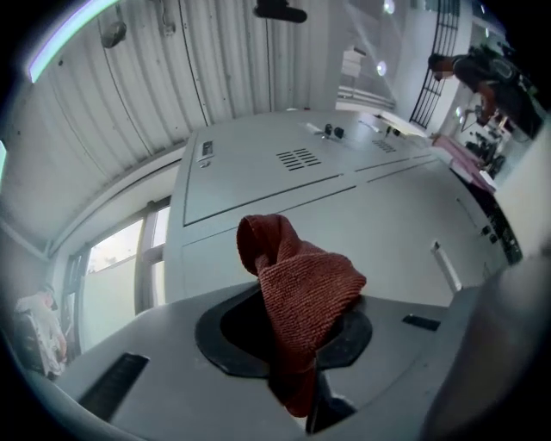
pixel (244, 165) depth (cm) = 22
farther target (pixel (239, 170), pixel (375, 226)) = pixel (239, 170)
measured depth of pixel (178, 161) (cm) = 103
